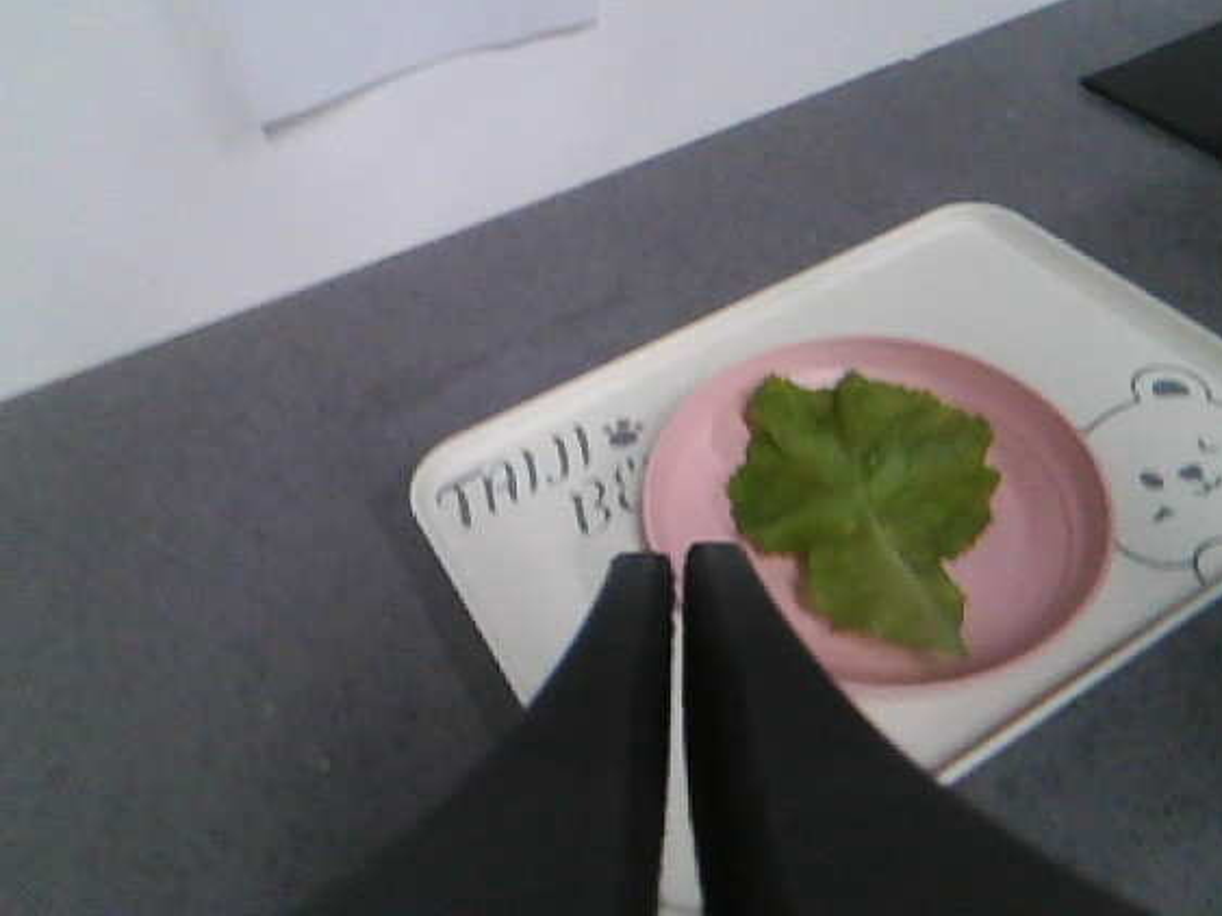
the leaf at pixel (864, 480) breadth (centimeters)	11.0
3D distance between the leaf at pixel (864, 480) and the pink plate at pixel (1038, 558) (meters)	0.078
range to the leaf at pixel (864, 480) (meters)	0.469
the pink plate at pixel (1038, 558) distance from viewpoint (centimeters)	45.7
